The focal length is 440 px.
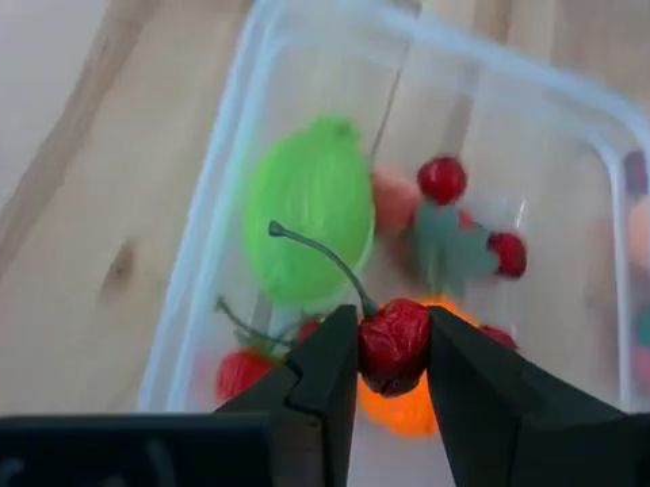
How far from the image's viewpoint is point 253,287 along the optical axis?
0.188m

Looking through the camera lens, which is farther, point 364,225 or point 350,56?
point 350,56

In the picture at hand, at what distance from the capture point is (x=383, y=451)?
0.596 ft

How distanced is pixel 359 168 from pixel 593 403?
0.386 ft

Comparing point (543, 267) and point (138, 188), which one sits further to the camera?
point (543, 267)

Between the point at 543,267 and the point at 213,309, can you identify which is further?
the point at 543,267

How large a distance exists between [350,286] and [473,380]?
0.310 feet

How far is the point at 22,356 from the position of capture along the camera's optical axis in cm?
16.2

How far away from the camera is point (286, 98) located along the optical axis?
0.216 meters

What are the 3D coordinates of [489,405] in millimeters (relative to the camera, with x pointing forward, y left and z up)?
(65, -25, -25)

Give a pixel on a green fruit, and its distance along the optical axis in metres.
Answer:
[308,223], 0.149 metres

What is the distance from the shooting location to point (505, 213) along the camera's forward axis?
0.230 m

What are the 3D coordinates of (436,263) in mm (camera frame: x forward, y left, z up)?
(182, -47, -8)

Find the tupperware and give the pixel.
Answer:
(618,177)

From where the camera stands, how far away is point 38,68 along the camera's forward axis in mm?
191

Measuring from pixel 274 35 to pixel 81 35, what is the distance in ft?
0.342

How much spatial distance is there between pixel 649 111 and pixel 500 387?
31.0 cm

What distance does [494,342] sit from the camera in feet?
0.267

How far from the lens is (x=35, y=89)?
189 millimetres
